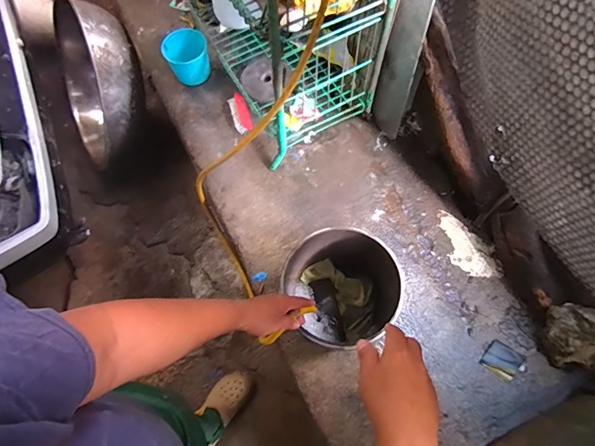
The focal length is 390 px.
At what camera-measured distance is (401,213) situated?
1047 millimetres

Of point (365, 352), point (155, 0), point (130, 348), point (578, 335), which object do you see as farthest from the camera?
point (155, 0)

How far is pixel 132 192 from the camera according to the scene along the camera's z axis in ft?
5.487

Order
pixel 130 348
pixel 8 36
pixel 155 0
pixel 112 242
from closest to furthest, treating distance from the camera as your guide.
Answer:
pixel 130 348 → pixel 8 36 → pixel 155 0 → pixel 112 242

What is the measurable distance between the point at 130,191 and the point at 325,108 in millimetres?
1020

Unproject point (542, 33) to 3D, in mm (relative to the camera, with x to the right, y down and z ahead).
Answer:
(255, -197, 418)

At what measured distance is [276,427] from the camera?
4.338 feet

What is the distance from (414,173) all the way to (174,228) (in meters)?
1.006

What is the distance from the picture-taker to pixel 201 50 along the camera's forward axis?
1175mm

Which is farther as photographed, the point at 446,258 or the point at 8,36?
the point at 8,36

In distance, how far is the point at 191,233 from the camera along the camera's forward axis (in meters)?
1.611

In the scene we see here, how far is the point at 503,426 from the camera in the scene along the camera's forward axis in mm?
838

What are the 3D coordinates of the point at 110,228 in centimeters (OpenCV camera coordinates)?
(-79.8, 2.3, 166.1)

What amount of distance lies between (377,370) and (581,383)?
0.717 meters

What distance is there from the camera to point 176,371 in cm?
141.1

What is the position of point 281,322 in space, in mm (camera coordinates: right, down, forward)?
(-27, 169, 660)

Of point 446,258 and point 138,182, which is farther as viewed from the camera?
point 138,182

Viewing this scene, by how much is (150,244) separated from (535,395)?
4.581ft

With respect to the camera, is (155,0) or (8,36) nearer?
(8,36)

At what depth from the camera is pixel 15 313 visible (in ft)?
1.046

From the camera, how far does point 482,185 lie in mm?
907

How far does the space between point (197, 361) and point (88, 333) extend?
3.749 ft

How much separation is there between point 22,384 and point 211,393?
1.190 meters
